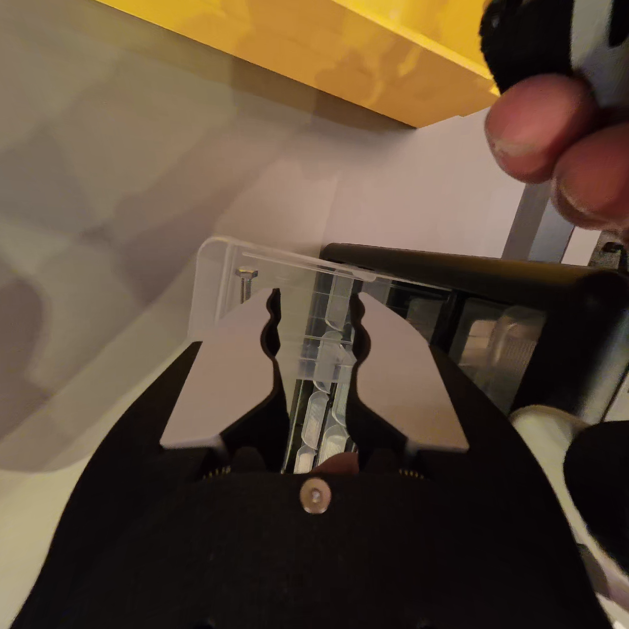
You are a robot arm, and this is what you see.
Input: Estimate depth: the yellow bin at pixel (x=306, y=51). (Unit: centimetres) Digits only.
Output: 16.8
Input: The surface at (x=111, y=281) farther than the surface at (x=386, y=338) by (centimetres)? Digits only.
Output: 11.5
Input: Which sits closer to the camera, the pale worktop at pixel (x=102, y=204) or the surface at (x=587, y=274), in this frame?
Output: surface at (x=587, y=274)
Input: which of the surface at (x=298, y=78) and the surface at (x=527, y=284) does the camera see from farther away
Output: surface at (x=298, y=78)
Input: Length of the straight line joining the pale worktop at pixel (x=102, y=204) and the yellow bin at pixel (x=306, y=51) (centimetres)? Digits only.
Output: 17.6
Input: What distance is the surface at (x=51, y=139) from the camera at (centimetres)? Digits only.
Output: 17.6
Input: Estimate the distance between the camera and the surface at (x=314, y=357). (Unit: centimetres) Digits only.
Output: 24.4
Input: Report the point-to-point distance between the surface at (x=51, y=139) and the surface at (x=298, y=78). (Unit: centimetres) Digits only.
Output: 17.9
